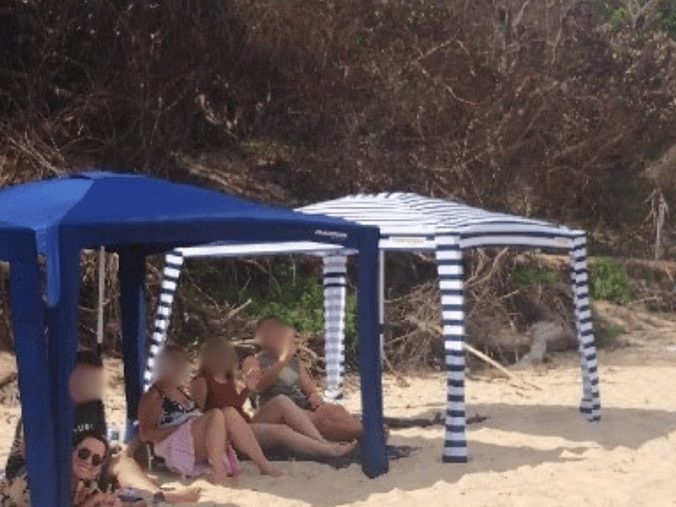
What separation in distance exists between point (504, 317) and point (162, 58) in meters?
5.63

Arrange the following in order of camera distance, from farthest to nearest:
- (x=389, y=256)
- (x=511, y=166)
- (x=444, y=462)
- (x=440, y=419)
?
(x=511, y=166) → (x=389, y=256) → (x=440, y=419) → (x=444, y=462)

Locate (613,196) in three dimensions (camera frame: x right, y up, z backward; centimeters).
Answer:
(527, 109, -2299)

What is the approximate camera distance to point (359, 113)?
17766 mm

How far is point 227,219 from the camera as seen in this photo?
656 centimetres

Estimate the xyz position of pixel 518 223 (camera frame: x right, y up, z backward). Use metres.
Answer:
(1.33, 0.22, -8.80)

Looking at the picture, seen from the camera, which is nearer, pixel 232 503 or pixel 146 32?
pixel 232 503

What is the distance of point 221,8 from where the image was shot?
666 inches

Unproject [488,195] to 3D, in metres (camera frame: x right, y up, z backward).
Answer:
(2.31, 0.89, -18.29)

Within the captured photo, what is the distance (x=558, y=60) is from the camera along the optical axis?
72.2 ft

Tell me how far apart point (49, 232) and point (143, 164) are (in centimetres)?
920

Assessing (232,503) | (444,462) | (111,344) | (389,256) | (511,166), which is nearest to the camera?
(232,503)

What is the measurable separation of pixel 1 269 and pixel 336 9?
29.7 ft

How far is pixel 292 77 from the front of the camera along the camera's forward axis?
57.0ft

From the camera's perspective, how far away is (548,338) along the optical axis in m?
14.9

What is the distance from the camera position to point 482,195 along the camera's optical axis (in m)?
18.1

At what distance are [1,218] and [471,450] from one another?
395 cm

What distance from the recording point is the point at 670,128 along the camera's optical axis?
25327mm

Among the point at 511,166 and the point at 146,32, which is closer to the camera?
the point at 146,32

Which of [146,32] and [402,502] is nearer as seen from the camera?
[402,502]

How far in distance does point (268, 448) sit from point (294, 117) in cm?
998

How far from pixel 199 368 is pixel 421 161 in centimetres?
1064

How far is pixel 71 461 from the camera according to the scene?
5.65 m
